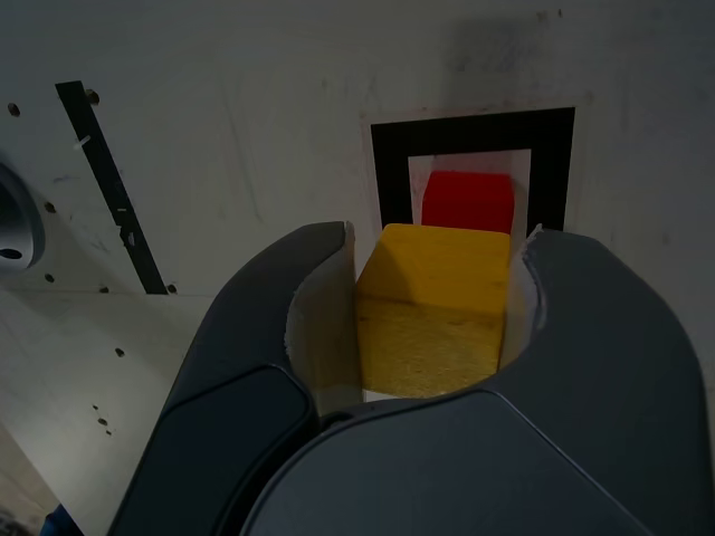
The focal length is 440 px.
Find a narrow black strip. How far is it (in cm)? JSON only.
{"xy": [70, 92], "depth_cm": 26.1}
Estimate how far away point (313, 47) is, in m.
0.216
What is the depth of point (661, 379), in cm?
6.2
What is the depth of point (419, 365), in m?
0.112
